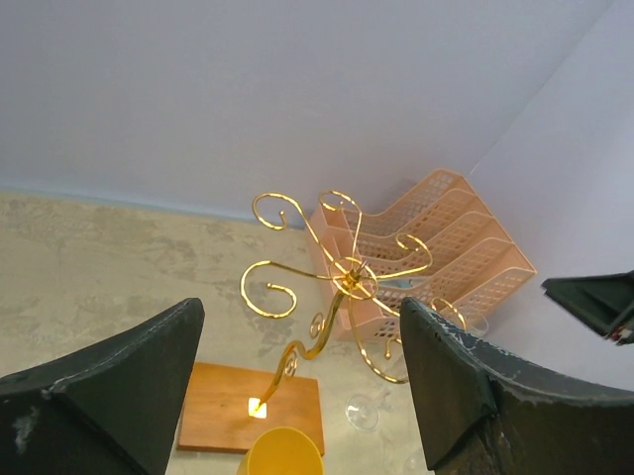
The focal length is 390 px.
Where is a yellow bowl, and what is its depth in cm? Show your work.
Pixel: (284, 450)
Opposite edges: (249, 450), (318, 450)
Apparent span = 318 − 249 = 69 px
Physical span ≈ 7.5 cm
Distance from the camera = focal length × physical span / apparent span = 390 × 7.5 / 69 = 42.4 cm
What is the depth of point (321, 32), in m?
0.671
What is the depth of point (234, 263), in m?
0.784
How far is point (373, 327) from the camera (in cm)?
76.0
